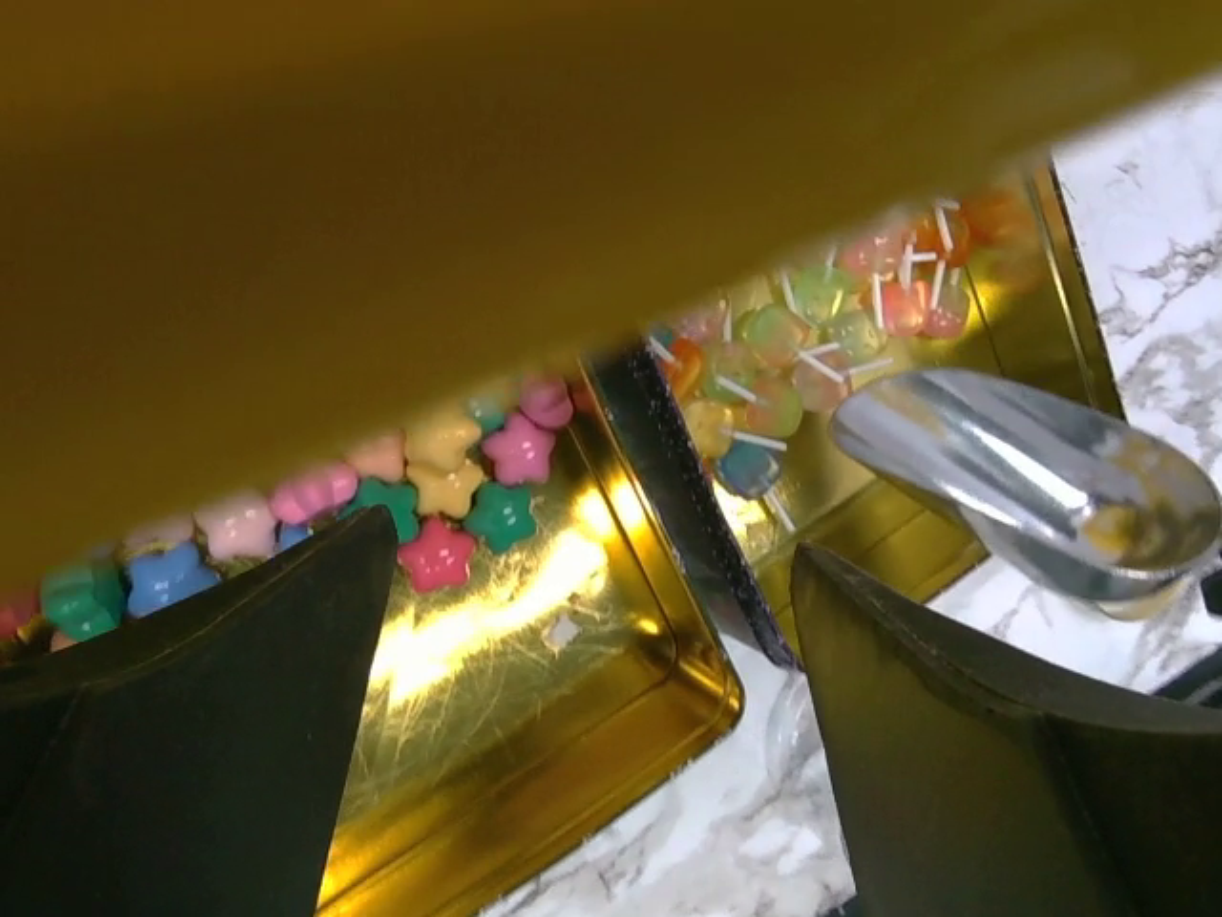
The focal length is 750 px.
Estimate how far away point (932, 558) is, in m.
0.28
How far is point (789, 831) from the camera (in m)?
0.31
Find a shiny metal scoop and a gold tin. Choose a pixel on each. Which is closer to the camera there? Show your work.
Shiny metal scoop: pixel (1100, 511), depth: about 21.6 cm
Gold tin: pixel (537, 698), depth: about 25.9 cm
Depths: 21.6 < 25.9
Answer: shiny metal scoop
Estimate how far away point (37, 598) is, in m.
0.19
